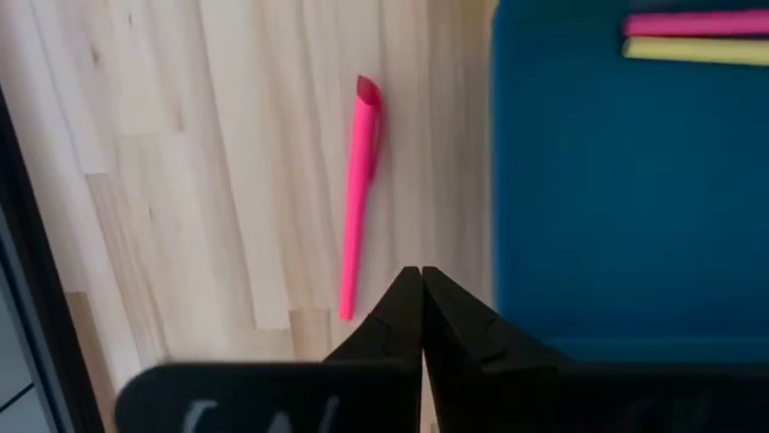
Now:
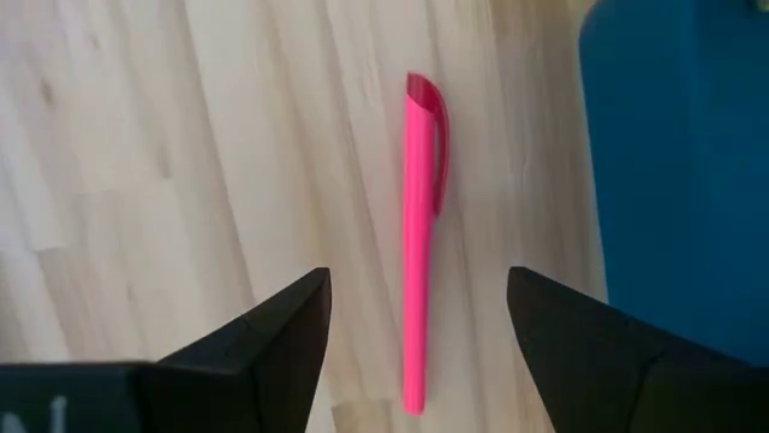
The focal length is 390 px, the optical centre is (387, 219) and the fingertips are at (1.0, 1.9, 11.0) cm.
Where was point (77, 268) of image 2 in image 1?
[114, 190]
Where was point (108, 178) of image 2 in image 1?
[139, 126]
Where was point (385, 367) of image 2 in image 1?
[327, 285]
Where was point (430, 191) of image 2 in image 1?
[368, 162]
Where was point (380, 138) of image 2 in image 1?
[336, 118]
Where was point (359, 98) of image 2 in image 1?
[323, 88]
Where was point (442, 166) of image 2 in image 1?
[379, 144]
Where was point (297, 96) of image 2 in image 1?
[278, 83]
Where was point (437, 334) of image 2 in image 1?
[366, 262]
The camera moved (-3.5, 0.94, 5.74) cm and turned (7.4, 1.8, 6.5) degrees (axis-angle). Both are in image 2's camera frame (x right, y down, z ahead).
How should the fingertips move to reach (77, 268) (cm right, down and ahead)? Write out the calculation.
Same point in image 1: (114, 190)
Lens distortion: small
With the camera's turn undone = (114, 190) rotated by (-7.4, -1.8, -6.5) degrees = (96, 273)
Parallax in x = 96 - 77 = 19 px
Pixels from centre = 96 - 387 = -291 px
Depth = (focal length · move right - pixels from centre · move ahead) / parallax = (390 · (-3.5) - (-291) · 5.74) / 19 = (-1365 - (-1670.34)) / 19 = 305.34 / 19 = 16.1 cm
Right of the camera ≈ -12.9 cm
Down from the camera ≈ 2.1 cm
From the fingertips = (right, down, depth) - fingertips = (-12.9, 2.1, 16.1) - (1.0, 1.9, 11.0) = (-13.9, 0.2, 5.1) cm
Between the fingers? no
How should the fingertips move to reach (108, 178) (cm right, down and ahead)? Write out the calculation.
Same point in image 1: (139, 126)
Lens distortion: small
With the camera's turn undone = (139, 126) rotated by (-7.4, -1.8, -6.5) degrees = (120, 206)
Parallax in y = 206 - 178 = 28 px
Pixels from centre = 206 - 219 = -13 px
Depth = (focal length · move down - pixels from centre · move ahead) / parallax = (390 · 0.94 - (-13) · 5.74) / 28 = (366.6 - (-74.62)) / 28 = 441.22 / 28 = 15.8 cm
Right of the camera = (x - centre x) · depth / focal length = (108 - 387) · 15.8 / 390 = -11.3 cm
Down from the camera = (y - centre y) · depth / focal length = (178 - 219) · 15.8 / 390 = -1.7 cm
From the fingertips = (right, down, depth) - fingertips = (-11.3, -1.7, 15.8) - (1.0, 1.9, 11.0) = (-12.3, -3.6, 4.8) cm
Between the fingers? no
